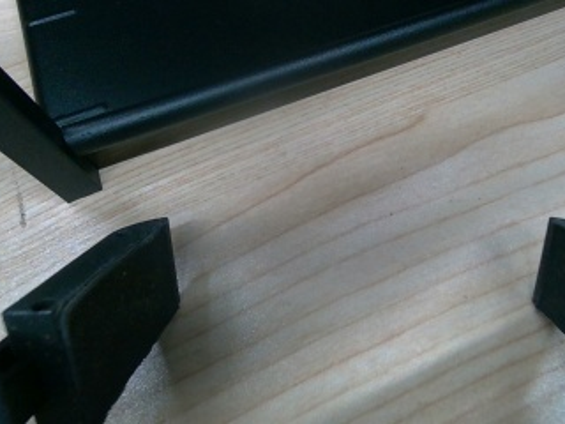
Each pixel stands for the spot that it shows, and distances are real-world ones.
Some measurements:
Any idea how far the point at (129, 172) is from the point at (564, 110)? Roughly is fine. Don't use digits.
twelve centimetres
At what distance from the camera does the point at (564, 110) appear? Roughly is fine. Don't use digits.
ten centimetres
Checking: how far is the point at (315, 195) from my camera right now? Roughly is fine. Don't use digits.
ten centimetres
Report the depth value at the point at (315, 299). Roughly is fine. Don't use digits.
nine centimetres
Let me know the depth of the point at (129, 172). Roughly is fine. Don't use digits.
eleven centimetres
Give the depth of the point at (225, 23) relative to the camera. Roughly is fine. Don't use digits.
eleven centimetres
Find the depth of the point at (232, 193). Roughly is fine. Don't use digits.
ten centimetres
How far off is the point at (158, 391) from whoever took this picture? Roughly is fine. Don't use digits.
eight centimetres
